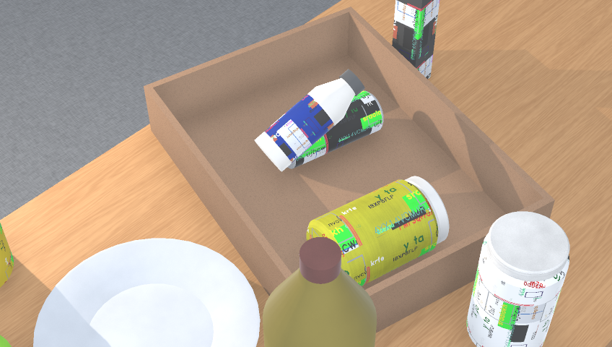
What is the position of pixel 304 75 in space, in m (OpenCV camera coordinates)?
(-0.001, -0.131, 1.268)

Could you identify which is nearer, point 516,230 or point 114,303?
point 516,230

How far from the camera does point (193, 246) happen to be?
3.434 feet

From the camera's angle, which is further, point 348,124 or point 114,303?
point 348,124

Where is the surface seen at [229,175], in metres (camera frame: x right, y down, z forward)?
(-0.093, 0.002, 1.144)

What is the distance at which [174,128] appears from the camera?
3.604ft

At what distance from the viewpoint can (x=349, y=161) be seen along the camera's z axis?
1159 mm

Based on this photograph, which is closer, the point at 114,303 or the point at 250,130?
the point at 114,303

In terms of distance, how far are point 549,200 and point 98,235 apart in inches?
19.91

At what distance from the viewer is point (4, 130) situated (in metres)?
2.06

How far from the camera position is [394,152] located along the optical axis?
1.17 meters

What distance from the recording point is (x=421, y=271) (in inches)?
37.78

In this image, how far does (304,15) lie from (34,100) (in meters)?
0.68

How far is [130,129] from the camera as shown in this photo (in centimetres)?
206.5

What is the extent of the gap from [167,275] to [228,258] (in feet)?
0.23

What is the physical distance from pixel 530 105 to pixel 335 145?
0.28 metres

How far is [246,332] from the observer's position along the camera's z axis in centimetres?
97.4
